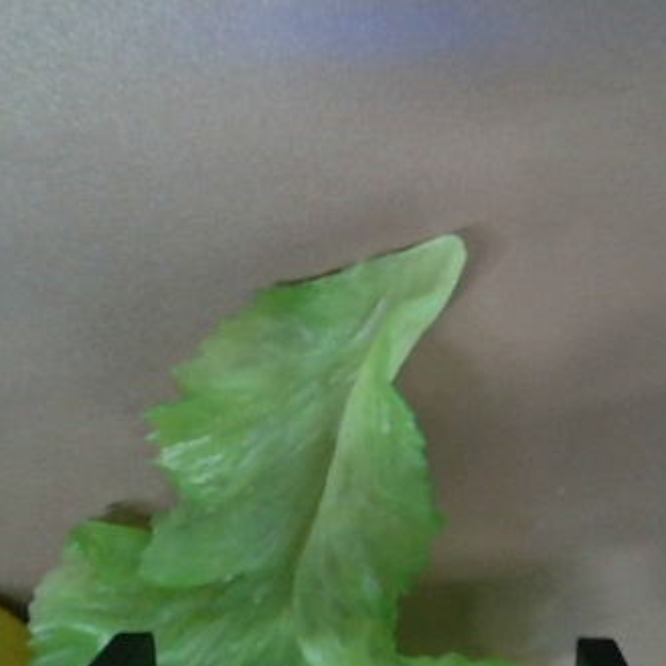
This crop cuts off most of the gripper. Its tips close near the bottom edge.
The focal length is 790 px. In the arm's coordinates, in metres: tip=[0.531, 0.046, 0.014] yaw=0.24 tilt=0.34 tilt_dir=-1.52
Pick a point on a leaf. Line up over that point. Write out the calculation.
Leaf: pixel (268, 584)
Spot straight below the gripper: (372, 661)
Error right in the image ≈ -0.022 m
Error up in the image ≈ 0.015 m
Image right, in the arm's axes = (cos(yaw), sin(yaw)) = (cos(0.24), sin(0.24)) = (0.971, 0.238)
Image up, in the arm's axes = (-sin(yaw), cos(yaw)) = (-0.238, 0.971)
Move = error right × image right + error up × image up = -0.022 × (0.971, 0.238) + 0.015 × (-0.238, 0.971) = (-0.025, 0.009) m
Goal = tip + move = (0.531, 0.046) + (-0.025, 0.009) = (0.506, 0.055) m
Distance to move = √((-0.025)² + 0.009²) = 0.027 m
Lined up before moving (within 0.02 m)? 0.027 ≥ 0.02, so no
